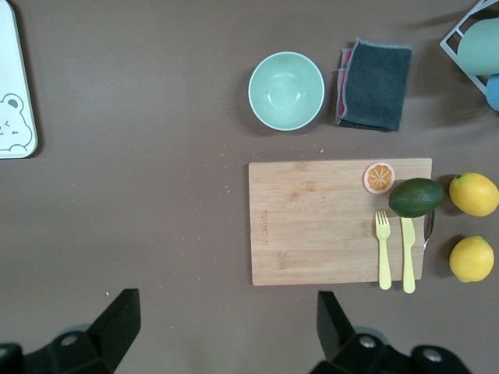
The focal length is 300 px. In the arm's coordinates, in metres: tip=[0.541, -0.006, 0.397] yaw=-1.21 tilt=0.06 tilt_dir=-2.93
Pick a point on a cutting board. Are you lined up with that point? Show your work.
Cutting board: pixel (313, 209)
Going straight down, the gripper lands at: (245, 183)
Gap right in the picture ~ 0.123 m
Gap up in the picture ~ -0.048 m
Picture right, in the arm's axes = (cos(yaw), sin(yaw)) = (cos(-1.21), sin(-1.21)) = (0.353, -0.936)
Picture up, in the arm's axes = (-sin(yaw), cos(yaw)) = (0.936, 0.353)
Move = gap right * picture right + gap up * picture up = 0.123 * (0.353, -0.936) + (-0.048) * (0.936, 0.353) = (-0.002, -0.132) m
Goal = tip + move = (0.541, -0.006) + (-0.002, -0.132) = (0.539, -0.138) m
Length of the move = sqrt((-0.002)**2 + (-0.132)**2) = 0.132 m
Lined up (within 0.02 m)? 0.132 >= 0.02, so no
